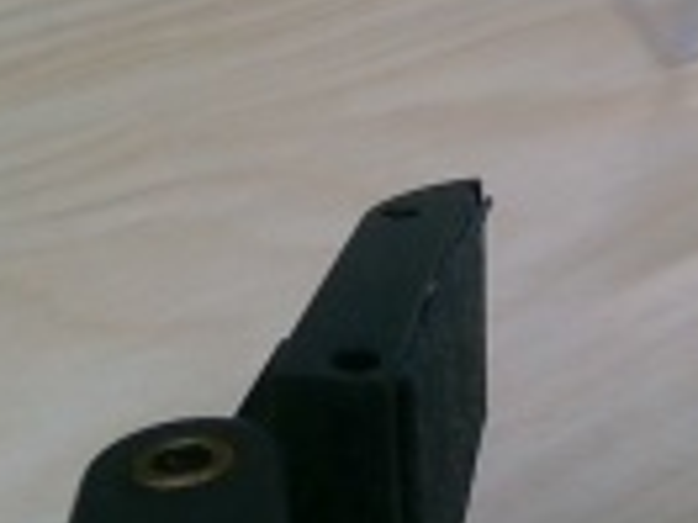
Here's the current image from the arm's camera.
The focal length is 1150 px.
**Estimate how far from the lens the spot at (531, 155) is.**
~16.8 cm.

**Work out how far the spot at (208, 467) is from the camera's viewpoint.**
~7.7 cm.

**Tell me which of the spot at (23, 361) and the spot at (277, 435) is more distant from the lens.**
The spot at (23, 361).

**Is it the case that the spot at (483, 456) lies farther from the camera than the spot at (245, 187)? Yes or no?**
No.

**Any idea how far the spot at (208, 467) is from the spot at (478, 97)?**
~10.8 cm.

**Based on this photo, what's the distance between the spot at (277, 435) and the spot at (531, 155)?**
~9.7 cm.

